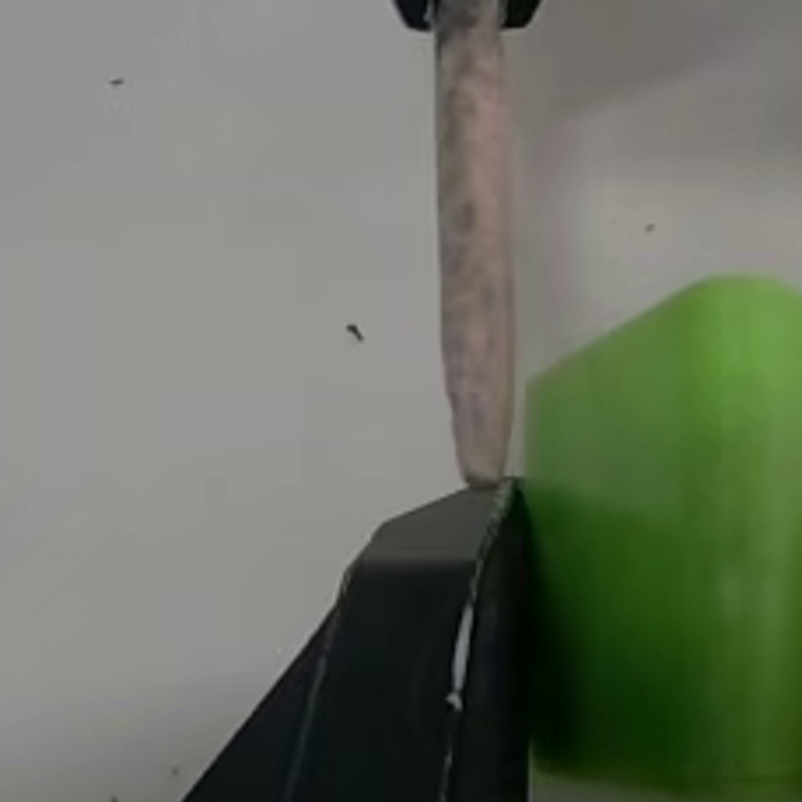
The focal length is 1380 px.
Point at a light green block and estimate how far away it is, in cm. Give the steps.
Pixel: (744, 464)
Edge pixels: (737, 277), (759, 795)
Span in pixels = sqrt((759 - 737)**2 + (795 - 277)**2) = 518 px
Real span ~ 3.0 cm
Distance = focal length * real span / span in pixels = 1380 * 3.0 / 518 = 8.0 cm
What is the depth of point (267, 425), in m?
0.105
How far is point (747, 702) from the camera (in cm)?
7.5
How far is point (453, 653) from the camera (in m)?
0.071
